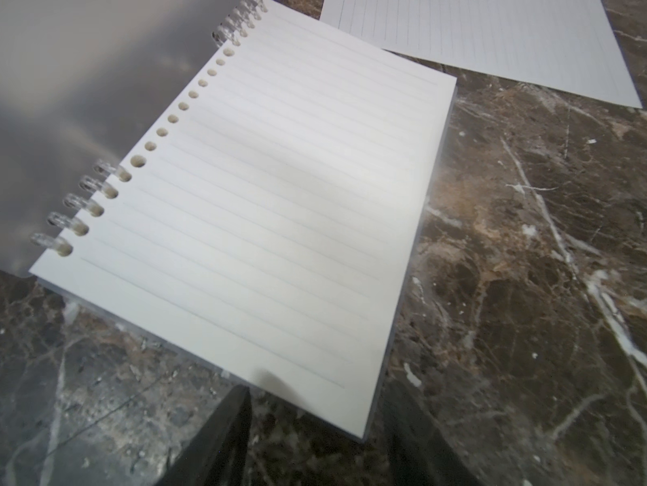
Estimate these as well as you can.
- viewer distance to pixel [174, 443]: 0.10 m.
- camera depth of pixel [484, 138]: 0.18 m.
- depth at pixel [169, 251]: 0.12 m.
